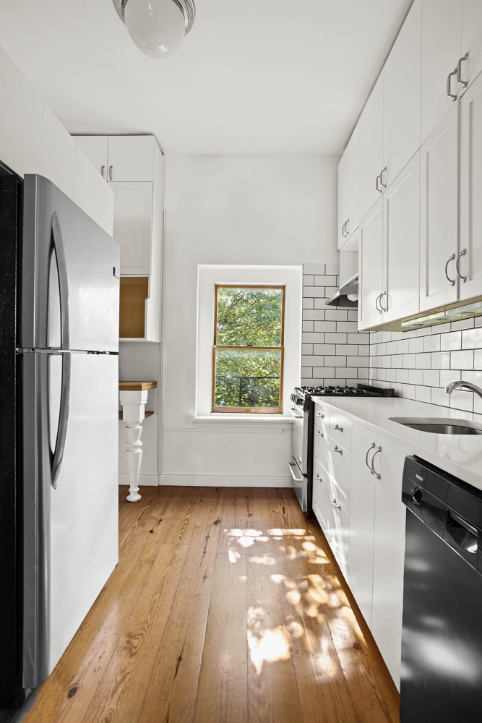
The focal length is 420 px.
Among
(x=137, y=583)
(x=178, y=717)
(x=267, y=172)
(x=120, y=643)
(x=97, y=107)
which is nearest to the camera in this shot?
(x=178, y=717)

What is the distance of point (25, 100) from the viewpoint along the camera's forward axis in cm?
143

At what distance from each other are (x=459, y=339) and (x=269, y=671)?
1590 mm

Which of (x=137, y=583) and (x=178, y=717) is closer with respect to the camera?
(x=178, y=717)

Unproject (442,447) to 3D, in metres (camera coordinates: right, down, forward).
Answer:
(0.53, 0.23, 1.11)

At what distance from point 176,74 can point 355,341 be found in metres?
2.32

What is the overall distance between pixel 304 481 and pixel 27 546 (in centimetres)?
199

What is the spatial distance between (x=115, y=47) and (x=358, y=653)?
3.14m

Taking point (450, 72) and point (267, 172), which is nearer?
point (450, 72)

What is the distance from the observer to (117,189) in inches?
132

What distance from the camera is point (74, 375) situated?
1.53 meters

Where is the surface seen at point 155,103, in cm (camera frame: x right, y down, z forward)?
(-58, -176, 288)

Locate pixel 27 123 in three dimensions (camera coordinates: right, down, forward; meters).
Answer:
(-0.73, -0.82, 1.45)

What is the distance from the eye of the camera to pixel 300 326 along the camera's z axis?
3791 millimetres

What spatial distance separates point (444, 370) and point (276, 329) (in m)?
1.88

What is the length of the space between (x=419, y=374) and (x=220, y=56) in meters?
2.14

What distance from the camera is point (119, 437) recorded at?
3623mm

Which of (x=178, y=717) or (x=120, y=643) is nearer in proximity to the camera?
(x=178, y=717)

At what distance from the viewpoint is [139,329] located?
3537 millimetres

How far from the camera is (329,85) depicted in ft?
8.61

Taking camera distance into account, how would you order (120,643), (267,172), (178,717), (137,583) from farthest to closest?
(267,172), (137,583), (120,643), (178,717)

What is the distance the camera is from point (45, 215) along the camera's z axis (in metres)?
1.31

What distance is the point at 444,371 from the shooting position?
2.12 meters
